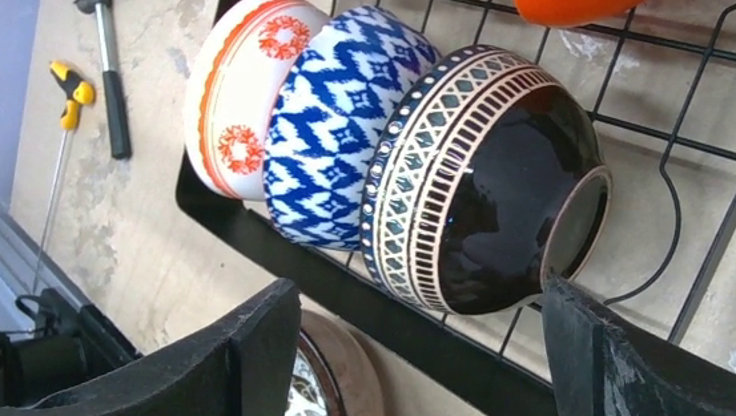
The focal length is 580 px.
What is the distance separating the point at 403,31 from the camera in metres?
0.246

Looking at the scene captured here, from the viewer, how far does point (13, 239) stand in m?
0.715

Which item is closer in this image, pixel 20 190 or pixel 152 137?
pixel 152 137

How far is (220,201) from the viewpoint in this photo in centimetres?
37.9

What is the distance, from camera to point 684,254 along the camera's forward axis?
0.241 meters

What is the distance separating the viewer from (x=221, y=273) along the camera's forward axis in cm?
46.2

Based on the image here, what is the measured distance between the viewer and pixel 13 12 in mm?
696

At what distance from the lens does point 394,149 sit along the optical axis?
0.649ft

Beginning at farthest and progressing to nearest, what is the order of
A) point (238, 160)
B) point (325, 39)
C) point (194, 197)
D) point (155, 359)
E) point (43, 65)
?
point (43, 65), point (194, 197), point (238, 160), point (325, 39), point (155, 359)

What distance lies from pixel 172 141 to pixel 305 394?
286mm

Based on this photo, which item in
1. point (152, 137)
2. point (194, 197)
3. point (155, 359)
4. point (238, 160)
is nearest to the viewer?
point (155, 359)

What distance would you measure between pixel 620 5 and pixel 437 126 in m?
0.083

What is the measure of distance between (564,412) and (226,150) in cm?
20.5

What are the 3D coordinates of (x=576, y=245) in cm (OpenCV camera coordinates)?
(8.0, 1.4, 21.5)

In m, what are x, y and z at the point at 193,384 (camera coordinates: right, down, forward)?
(-0.025, 0.026, 0.085)

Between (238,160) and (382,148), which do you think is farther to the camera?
(238,160)

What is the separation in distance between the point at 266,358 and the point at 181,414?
40 mm

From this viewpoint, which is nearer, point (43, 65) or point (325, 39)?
point (325, 39)

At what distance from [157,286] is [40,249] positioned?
0.780ft

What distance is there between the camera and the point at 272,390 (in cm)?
12.2

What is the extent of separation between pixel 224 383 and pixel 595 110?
22.3 centimetres

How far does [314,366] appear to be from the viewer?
0.299m

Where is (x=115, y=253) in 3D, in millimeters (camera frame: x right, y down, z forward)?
(-237, 43, 570)
